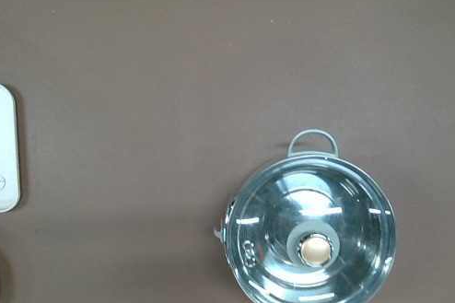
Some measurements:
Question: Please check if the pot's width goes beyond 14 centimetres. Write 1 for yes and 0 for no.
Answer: 1

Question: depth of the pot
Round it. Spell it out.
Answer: forty-six centimetres

